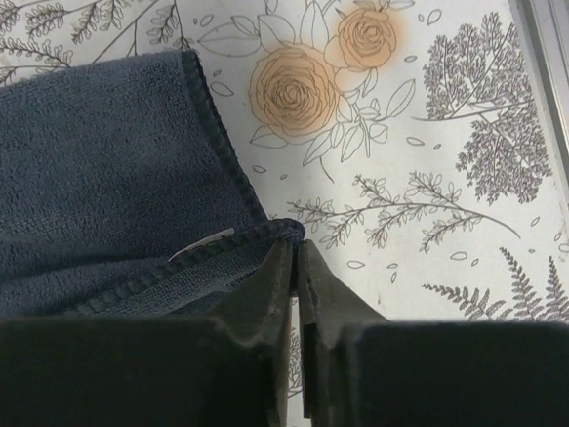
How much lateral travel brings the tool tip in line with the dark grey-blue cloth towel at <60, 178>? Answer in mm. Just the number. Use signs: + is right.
-92

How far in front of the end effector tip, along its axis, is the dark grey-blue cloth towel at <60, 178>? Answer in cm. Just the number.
2.8

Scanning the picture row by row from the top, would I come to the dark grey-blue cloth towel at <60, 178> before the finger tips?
yes

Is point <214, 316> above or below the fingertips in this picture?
below

